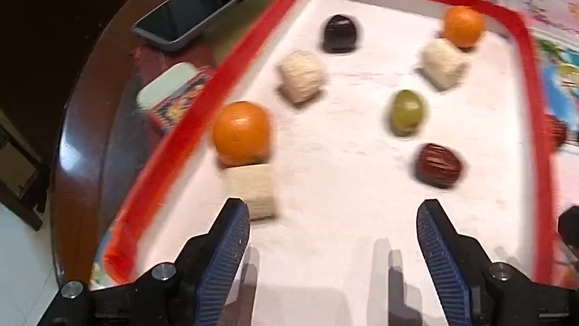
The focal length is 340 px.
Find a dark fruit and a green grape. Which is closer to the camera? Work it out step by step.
Dark fruit: at (341, 31), depth: about 24.2 cm
Green grape: at (408, 108), depth: about 19.4 cm
Depths: 19.4 < 24.2
Answer: green grape
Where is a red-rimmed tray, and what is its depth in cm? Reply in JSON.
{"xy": [335, 308], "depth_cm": 14.0}
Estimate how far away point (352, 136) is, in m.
0.204
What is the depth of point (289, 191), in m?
0.180
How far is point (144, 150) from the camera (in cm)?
20.8
